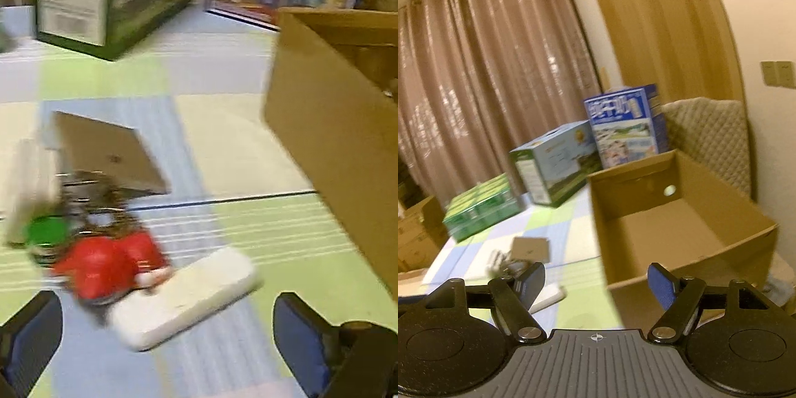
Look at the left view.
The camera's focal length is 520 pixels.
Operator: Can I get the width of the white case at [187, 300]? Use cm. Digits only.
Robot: 4.3
